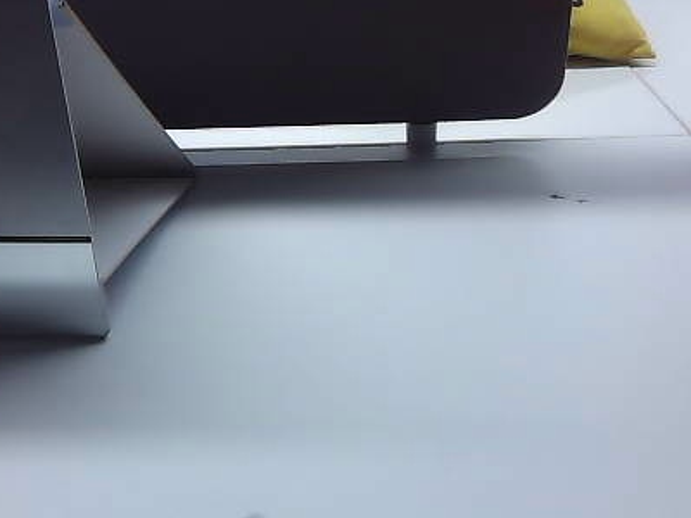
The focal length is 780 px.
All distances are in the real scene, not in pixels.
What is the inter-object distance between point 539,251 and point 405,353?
0.14 m

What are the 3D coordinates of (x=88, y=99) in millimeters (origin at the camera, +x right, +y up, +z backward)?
(-159, 99, -476)

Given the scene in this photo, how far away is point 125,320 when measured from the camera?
1.396 feet

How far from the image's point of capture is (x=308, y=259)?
1.576 ft

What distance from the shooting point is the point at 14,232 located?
38.7 centimetres

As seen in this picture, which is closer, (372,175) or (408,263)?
(408,263)

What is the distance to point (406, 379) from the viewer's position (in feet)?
1.21

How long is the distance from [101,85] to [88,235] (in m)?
0.12

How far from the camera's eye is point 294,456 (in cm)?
32.5

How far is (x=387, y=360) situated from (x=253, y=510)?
0.368 ft

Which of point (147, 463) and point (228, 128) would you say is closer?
point (147, 463)

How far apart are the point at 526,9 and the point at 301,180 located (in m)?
0.20

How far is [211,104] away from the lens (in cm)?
61.7

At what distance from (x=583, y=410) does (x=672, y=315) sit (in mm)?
98

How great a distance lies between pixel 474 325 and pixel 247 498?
0.521ft

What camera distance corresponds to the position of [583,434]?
33.3 centimetres

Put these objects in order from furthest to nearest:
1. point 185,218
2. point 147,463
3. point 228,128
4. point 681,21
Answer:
point 681,21 → point 228,128 → point 185,218 → point 147,463

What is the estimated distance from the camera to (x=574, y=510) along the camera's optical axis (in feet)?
0.97

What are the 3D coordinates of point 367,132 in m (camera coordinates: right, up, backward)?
(0.019, 0.110, -0.683)

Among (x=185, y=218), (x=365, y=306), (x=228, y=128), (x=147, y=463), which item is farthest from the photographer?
(x=228, y=128)

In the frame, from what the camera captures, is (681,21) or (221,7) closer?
(221,7)

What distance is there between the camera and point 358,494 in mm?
306

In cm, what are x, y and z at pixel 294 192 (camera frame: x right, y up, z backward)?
(-3.7, 4.9, -57.4)
